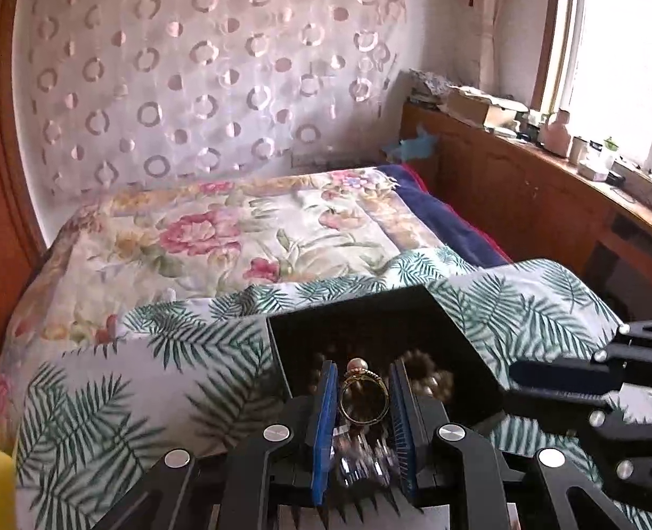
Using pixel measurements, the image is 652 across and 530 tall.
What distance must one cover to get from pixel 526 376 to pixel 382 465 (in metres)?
0.09

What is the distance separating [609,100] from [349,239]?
165.9 cm

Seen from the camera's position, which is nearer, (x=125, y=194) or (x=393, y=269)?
(x=393, y=269)

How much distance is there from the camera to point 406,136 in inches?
79.32

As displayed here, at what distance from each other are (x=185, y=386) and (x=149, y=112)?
180.3 centimetres

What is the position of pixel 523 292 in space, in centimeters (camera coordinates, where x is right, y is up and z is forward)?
(23.4, -2.9, 33.8)

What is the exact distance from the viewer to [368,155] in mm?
2088

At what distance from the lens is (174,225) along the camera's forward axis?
1001 mm

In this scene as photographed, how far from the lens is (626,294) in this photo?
1.06m

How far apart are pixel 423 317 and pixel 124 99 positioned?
1.91 meters

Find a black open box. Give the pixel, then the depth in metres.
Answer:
(342, 326), 0.244 metres

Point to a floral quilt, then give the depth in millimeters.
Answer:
(237, 235), 949 millimeters

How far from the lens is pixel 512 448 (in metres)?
0.19

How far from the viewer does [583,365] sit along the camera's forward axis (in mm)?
115

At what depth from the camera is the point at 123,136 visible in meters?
1.50

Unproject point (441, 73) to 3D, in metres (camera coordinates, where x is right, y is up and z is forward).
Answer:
(0.750, 1.350, 1.892)

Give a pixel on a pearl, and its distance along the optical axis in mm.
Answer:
(363,394), 121 mm

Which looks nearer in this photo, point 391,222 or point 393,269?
point 393,269

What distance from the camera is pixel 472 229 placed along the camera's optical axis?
101.6cm

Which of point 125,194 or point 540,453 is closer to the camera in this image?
point 540,453
